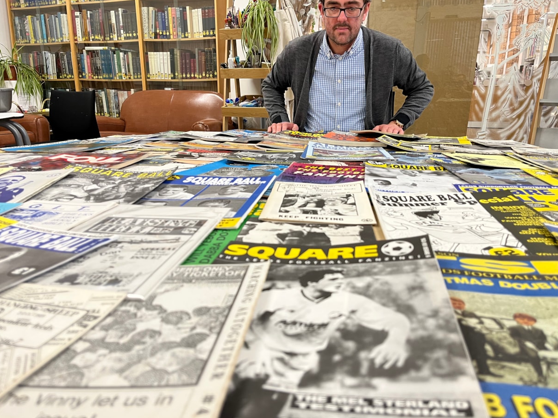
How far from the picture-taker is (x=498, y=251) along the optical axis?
42 centimetres

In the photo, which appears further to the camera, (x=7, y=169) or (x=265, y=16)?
(x=265, y=16)

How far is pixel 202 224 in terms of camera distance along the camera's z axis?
49 cm

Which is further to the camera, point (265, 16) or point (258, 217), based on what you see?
point (265, 16)

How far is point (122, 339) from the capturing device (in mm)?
273

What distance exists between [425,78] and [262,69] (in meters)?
1.15

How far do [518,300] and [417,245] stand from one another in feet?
0.33

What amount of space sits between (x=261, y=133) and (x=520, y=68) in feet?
8.16

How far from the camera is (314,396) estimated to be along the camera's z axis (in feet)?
0.73

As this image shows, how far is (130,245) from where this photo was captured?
0.44 m

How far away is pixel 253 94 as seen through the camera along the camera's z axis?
2949 mm

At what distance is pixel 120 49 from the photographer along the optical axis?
379 centimetres

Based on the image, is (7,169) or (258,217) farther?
(7,169)

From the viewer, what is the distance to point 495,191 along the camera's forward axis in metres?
0.66

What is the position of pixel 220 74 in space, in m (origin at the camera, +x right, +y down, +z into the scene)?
(-0.45, -1.03, 2.89)

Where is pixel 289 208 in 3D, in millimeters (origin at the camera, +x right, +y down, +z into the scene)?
(16, 0, 556)

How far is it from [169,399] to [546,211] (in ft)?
1.89

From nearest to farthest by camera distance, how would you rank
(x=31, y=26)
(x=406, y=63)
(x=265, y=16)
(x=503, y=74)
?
(x=406, y=63) < (x=265, y=16) < (x=503, y=74) < (x=31, y=26)

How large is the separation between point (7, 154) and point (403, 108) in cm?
154

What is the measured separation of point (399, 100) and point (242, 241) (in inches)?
117

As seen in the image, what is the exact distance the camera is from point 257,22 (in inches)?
95.3

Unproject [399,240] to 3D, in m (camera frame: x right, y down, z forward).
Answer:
(0.13, 0.03, 0.41)

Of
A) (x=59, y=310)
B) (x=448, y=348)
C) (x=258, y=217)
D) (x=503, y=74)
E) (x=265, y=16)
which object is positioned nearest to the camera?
(x=448, y=348)
